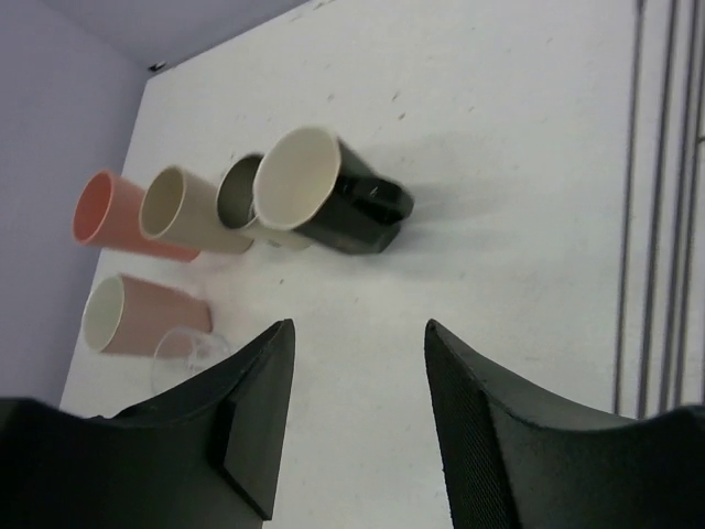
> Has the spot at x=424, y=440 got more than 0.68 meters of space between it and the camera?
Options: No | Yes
No
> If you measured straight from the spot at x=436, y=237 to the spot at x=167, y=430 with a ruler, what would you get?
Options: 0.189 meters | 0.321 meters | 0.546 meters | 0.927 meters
0.321 meters
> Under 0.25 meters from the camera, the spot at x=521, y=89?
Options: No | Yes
No
